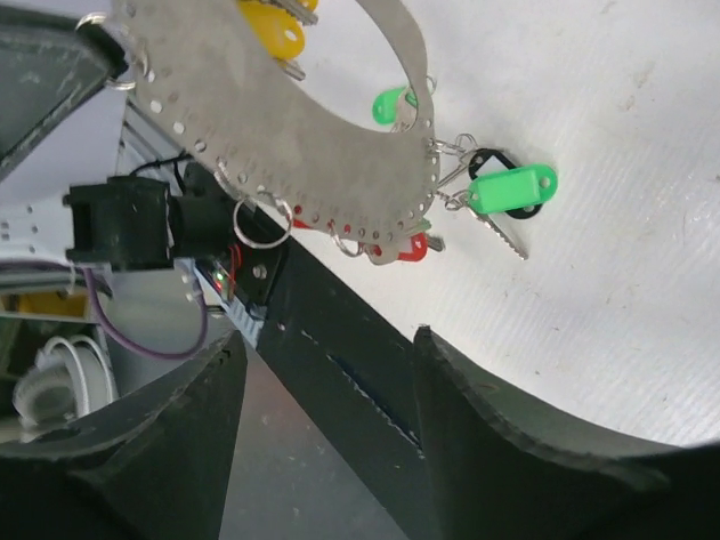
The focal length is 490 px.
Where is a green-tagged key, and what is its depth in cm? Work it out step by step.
Location: (515, 188)
Opposite edges: (470, 197), (556, 180)
Span in the image = sqrt((556 - 470)^2 + (197 - 180)^2) = 88 px
Real span ≈ 4.7 cm
Depth = focal length * real span / span in the image = 490 * 4.7 / 88 = 26.2 cm
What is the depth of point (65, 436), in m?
0.071
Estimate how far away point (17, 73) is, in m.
0.144
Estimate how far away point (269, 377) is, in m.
0.479
